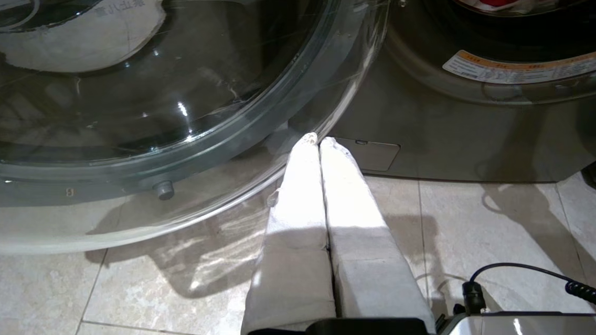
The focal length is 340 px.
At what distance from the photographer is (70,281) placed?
0.680 metres

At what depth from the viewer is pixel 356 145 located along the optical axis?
709 mm

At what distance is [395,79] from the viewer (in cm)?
54.9

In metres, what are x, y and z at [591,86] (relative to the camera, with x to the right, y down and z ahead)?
(0.461, -0.128, 0.554)

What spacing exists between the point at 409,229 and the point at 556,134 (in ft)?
1.075

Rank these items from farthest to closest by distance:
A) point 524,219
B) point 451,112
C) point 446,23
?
point 524,219 → point 451,112 → point 446,23

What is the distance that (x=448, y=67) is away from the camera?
558mm

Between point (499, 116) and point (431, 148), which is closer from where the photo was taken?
point (499, 116)

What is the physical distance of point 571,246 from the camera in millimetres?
756

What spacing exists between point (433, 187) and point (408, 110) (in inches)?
11.13

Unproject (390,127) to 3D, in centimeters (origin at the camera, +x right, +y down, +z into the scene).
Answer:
(17.0, -7.6, 65.1)

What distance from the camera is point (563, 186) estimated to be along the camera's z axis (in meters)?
0.832

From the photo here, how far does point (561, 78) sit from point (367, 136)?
321 mm

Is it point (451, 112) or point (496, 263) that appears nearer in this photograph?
point (451, 112)

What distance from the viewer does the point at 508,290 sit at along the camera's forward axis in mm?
704

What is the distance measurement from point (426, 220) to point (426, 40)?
16.14 inches

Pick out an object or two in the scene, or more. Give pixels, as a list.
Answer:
- open door glass (161, 110)

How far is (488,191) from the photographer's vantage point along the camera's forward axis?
819 millimetres
